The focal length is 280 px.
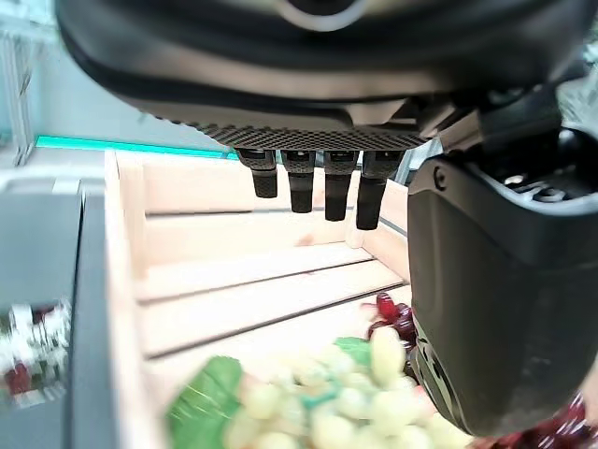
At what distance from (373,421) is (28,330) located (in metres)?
0.28

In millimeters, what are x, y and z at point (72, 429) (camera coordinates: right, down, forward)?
(-145, 117, 169)

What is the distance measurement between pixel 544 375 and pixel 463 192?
44 mm

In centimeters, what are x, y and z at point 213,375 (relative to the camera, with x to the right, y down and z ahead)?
(-7.0, 9.9, 20.2)

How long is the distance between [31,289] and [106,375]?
154mm

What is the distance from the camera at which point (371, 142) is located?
7.5 cm

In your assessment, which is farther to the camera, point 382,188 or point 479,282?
point 382,188

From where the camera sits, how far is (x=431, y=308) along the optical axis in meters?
0.08

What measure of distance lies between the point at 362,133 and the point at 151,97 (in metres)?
0.05

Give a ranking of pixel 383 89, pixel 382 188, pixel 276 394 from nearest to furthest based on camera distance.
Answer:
pixel 383 89 → pixel 382 188 → pixel 276 394

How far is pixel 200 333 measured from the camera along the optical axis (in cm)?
24.6

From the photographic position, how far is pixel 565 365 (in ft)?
0.20

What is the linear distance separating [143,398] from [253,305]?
186mm

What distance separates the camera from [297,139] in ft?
0.25

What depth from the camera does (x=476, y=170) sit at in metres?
0.06

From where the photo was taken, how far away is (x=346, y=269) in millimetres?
398

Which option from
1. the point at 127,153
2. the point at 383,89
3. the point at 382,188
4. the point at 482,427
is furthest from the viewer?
the point at 127,153

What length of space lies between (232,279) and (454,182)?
29.3 centimetres

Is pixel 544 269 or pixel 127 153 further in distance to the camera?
pixel 127 153

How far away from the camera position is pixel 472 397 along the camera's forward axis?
76 millimetres

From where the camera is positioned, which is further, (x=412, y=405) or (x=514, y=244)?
(x=412, y=405)

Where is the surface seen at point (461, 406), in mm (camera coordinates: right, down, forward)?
(43, 49, 82)

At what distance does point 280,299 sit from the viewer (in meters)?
0.31
